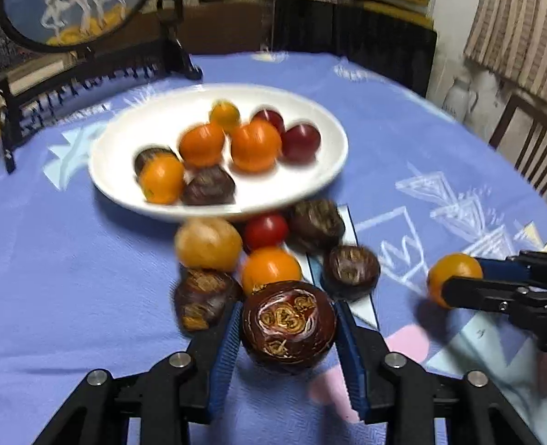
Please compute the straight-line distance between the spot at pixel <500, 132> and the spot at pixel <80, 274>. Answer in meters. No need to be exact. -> 0.98
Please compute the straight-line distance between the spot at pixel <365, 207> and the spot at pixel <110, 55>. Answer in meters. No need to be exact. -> 0.49
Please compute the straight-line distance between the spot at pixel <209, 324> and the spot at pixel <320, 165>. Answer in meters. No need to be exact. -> 0.18
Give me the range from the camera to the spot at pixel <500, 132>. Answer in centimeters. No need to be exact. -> 61
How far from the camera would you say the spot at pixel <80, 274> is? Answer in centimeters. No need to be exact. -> 17
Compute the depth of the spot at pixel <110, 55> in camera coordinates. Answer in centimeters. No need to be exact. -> 37
